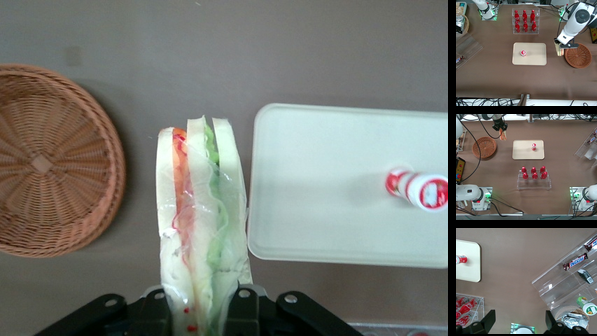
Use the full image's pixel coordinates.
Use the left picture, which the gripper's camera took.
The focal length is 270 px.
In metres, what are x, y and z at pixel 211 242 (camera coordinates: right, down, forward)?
(-0.006, 0.031, 0.121)

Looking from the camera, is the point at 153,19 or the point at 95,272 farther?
the point at 95,272

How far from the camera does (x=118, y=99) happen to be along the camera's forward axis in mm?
442

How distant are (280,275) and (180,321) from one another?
1.377ft

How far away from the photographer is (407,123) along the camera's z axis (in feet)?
1.437

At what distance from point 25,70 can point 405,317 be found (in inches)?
29.48

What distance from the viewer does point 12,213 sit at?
46.2 centimetres

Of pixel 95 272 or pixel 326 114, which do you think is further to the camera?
pixel 95 272

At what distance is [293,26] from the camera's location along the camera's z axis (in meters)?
0.423

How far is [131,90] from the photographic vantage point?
440mm

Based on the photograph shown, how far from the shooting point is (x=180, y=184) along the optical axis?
142 mm

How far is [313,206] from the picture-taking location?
46.4cm

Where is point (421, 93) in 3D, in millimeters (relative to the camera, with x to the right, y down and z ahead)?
(314, -127, 435)

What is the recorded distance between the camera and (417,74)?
1.413ft

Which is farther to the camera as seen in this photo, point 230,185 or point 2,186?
point 2,186

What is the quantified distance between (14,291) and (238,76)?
559mm

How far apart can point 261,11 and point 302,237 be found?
0.376 meters

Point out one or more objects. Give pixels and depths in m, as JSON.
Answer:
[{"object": "wrapped sandwich", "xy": [202, 230], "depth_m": 0.123}, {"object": "cream tray", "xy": [329, 183], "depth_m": 0.457}, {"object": "reddish-brown wicker basket", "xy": [52, 161], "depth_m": 0.443}]
